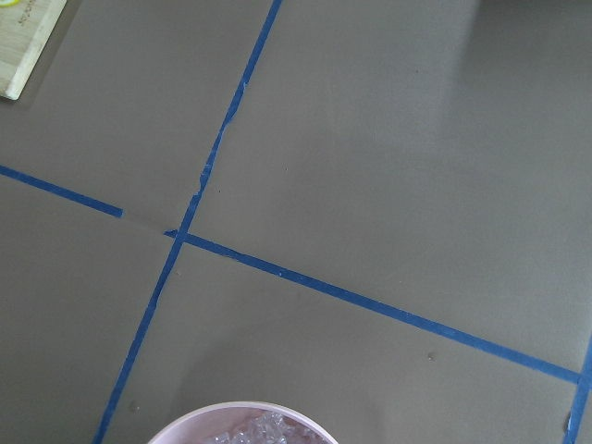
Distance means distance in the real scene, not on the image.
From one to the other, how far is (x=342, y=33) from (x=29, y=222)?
1.324 ft

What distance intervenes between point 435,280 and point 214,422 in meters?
0.235

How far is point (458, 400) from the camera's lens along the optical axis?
1.267 ft

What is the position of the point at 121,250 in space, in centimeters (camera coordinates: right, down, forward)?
(-18.6, 3.1, 45.4)

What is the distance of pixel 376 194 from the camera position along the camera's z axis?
43.0cm

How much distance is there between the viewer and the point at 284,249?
43.2 cm

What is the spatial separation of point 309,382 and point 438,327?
13.2 cm

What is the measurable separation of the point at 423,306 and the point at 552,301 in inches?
4.56

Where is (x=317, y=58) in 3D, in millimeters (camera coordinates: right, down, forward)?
(22, -176, 465)

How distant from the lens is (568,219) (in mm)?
402

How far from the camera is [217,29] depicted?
48.8 centimetres

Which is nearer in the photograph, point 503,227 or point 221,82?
point 503,227

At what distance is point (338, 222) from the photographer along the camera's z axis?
43.0 centimetres

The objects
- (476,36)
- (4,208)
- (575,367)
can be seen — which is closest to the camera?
(575,367)

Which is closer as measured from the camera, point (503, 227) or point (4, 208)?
point (503, 227)

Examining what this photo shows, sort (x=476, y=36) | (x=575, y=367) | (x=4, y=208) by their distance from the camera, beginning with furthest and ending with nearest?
(x=4, y=208) → (x=476, y=36) → (x=575, y=367)

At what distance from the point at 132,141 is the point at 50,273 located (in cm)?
16.8

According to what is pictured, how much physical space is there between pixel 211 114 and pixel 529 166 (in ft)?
1.085

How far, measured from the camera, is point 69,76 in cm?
50.2

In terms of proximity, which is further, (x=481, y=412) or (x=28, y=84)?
(x=28, y=84)

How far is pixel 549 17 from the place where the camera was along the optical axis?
44.0cm

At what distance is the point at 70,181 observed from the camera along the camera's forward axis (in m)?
0.476

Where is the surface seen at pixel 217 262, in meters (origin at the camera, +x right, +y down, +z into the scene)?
(-0.081, 0.043, 0.438)
